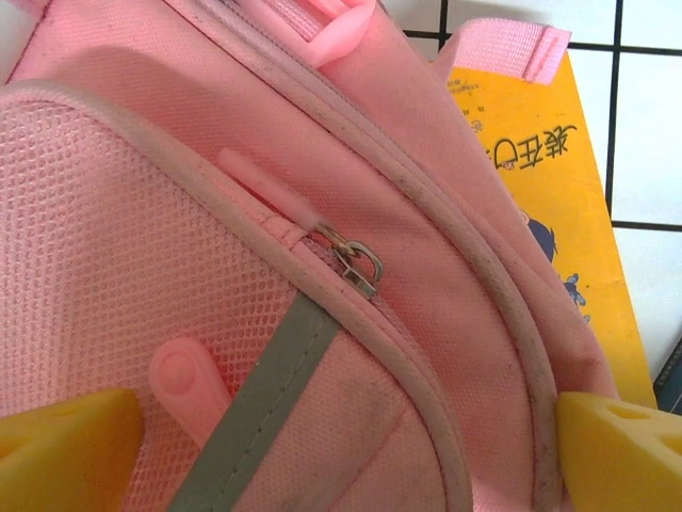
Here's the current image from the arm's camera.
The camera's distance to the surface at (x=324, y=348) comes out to 0.080 m.
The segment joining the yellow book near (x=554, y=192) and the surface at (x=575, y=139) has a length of 0.031 m.
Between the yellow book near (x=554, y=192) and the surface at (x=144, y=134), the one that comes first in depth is the surface at (x=144, y=134).
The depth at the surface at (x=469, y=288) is 0.093 m.
